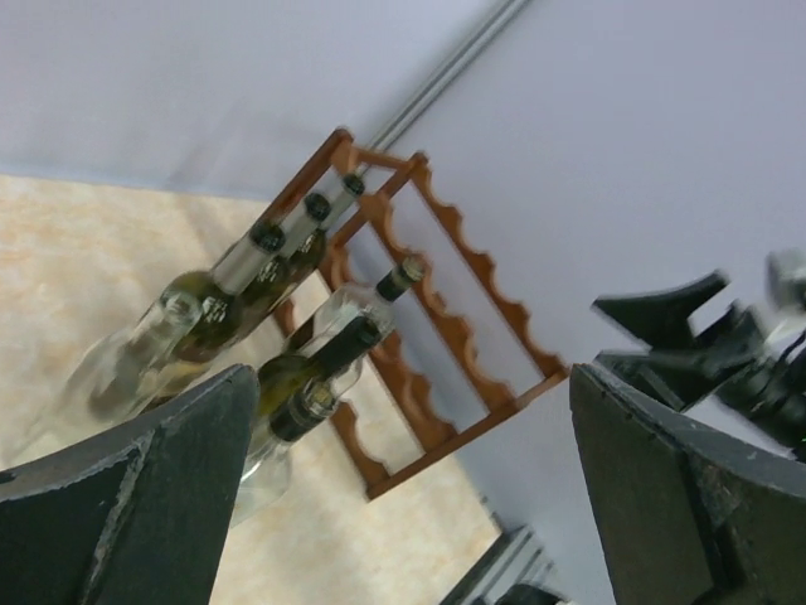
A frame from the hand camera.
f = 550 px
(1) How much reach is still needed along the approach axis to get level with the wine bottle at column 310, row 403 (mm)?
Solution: 109mm
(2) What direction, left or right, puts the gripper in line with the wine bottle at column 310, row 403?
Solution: Left
